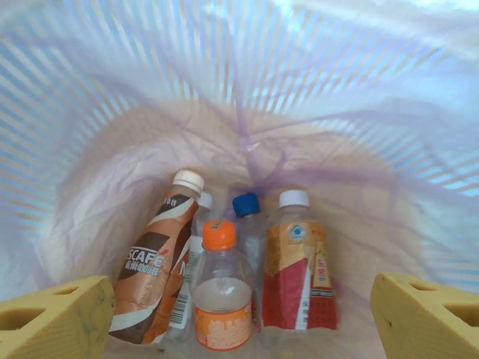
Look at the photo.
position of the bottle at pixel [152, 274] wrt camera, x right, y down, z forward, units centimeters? -7.2, 8.2, 25.2
